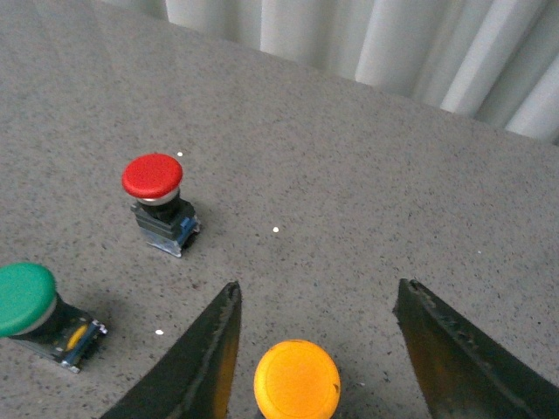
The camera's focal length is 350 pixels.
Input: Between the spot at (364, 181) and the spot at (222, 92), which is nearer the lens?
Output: The spot at (364, 181).
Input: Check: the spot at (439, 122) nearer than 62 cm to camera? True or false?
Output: True.
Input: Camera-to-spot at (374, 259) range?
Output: 28.5 cm.
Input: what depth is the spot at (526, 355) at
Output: 24.6 cm.
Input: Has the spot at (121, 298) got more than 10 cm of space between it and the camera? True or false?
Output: True.
